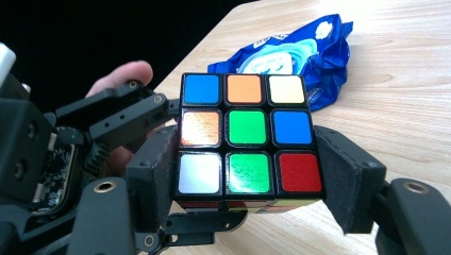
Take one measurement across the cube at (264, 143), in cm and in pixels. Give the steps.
Actual size ≈ 5.5 cm
Endpoints: (178, 141), (315, 145)
Size in pixels = √((315 − 178)² + (145 − 141)²) = 137 px
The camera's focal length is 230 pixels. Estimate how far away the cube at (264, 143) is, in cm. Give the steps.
Distance = focal length × actual size ÷ size in pixels = 230 × 5.5 ÷ 137 = 9.2 cm
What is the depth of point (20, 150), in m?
0.096
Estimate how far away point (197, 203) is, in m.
0.085
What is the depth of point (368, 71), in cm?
26.4
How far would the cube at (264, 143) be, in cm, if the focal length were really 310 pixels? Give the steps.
Distance = focal length × actual size ÷ size in pixels = 310 × 5.5 ÷ 137 = 12.4 cm
